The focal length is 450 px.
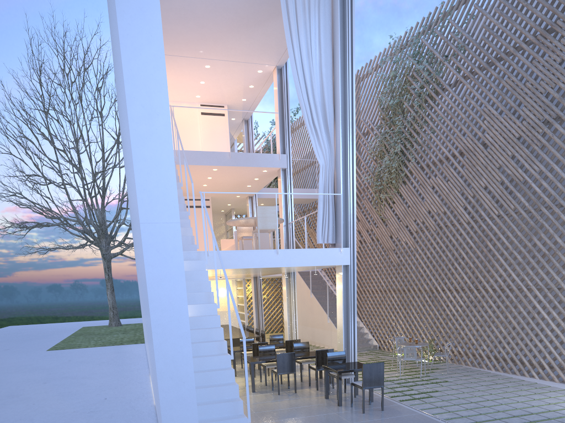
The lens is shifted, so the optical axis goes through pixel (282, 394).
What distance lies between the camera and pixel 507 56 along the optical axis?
4543mm

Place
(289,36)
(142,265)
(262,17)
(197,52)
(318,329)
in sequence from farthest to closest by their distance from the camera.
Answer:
(318,329), (197,52), (262,17), (289,36), (142,265)

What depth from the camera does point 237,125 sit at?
302 inches

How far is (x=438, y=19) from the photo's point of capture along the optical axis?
5.38 metres

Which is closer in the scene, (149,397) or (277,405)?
(277,405)

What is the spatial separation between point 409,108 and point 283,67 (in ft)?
5.53

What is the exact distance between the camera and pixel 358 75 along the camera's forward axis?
7.01 meters

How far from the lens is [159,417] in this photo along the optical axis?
2900 mm

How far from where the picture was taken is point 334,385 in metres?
4.79

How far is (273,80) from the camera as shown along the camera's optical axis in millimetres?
6061

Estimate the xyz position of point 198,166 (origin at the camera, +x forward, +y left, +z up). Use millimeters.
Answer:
(5672, 1051, 2849)

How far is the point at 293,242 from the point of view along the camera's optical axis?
621 centimetres

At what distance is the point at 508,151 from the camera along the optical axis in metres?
4.66

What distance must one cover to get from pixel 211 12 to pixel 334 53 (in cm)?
139

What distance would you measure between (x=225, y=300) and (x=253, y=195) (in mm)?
2520

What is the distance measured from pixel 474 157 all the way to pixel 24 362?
7273mm

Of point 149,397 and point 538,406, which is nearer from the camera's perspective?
point 538,406

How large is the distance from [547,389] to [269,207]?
3.13 meters

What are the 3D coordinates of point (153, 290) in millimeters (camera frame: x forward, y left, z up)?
(2270, 647, 517)

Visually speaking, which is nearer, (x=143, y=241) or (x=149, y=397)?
(x=143, y=241)

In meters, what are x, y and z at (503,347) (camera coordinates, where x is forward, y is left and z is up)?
(5.10, -2.48, 0.52)

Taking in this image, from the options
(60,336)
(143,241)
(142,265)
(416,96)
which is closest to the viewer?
(143,241)

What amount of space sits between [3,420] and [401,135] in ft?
19.2
